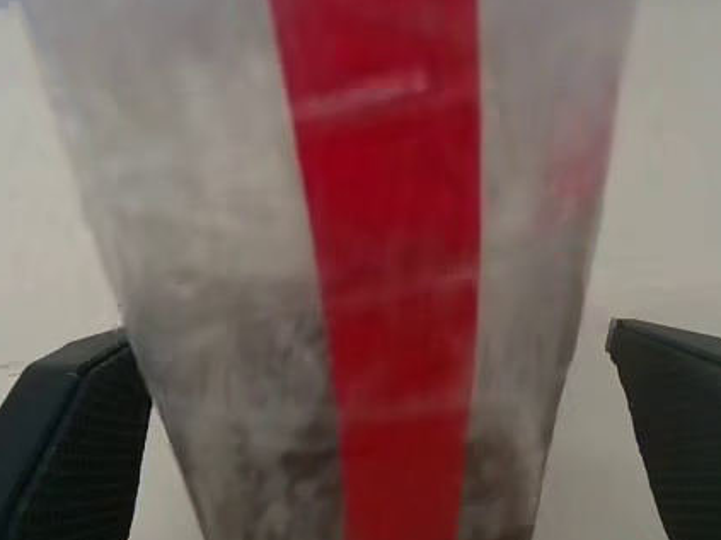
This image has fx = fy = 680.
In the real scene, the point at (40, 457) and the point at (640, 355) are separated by 3.0 inches, point to point.
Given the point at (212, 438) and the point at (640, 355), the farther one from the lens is the point at (640, 355).
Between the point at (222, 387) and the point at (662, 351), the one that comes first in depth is the point at (222, 387).
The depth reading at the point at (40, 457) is 2.4 inches.
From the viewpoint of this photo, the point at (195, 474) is 2.7 inches away.
